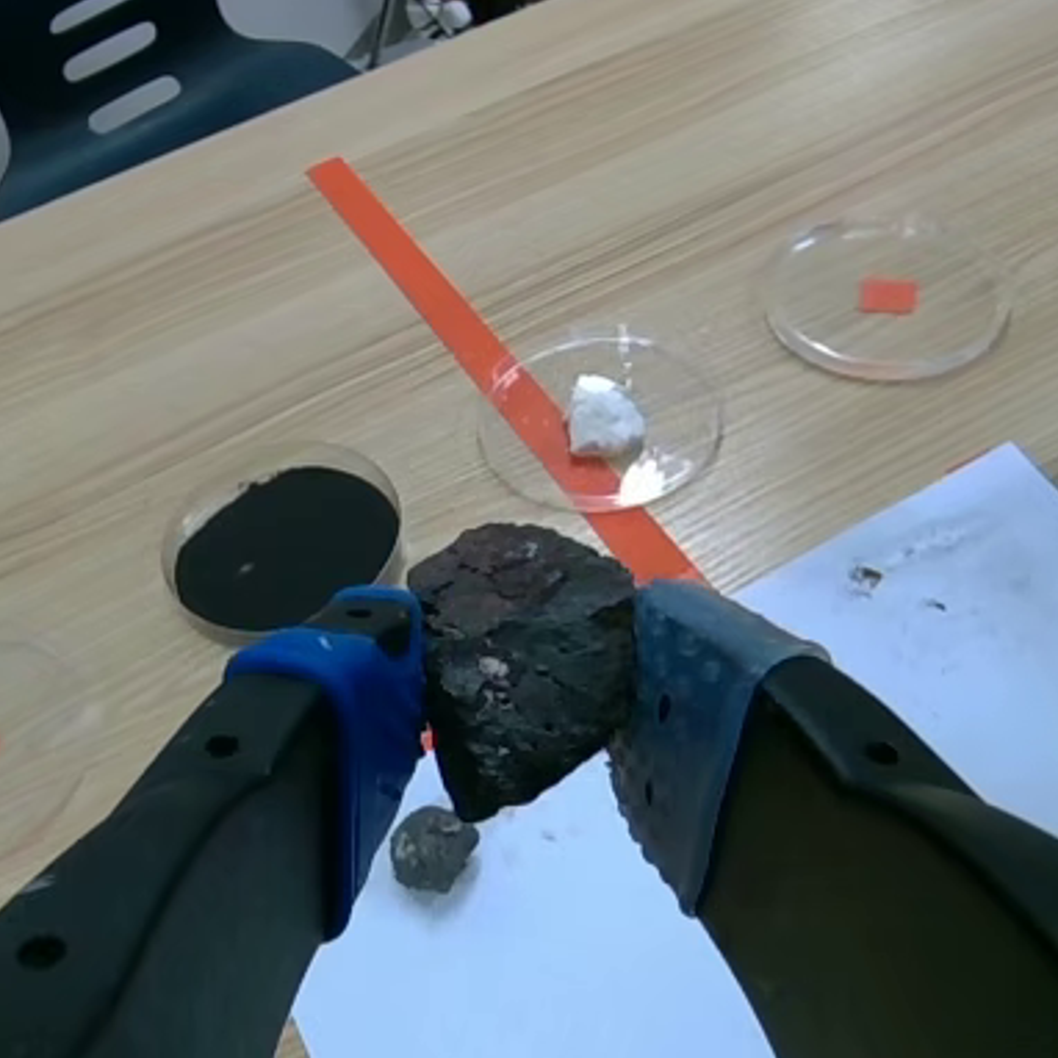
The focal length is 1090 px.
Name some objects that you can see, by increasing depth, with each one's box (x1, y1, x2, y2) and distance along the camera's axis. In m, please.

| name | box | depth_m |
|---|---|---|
| white rock | [568, 374, 645, 457] | 0.393 |
| clear petri dish | [161, 443, 402, 643] | 0.394 |
| clear petri dish | [476, 324, 723, 512] | 0.412 |
| clear petri dish | [762, 216, 1014, 382] | 0.423 |

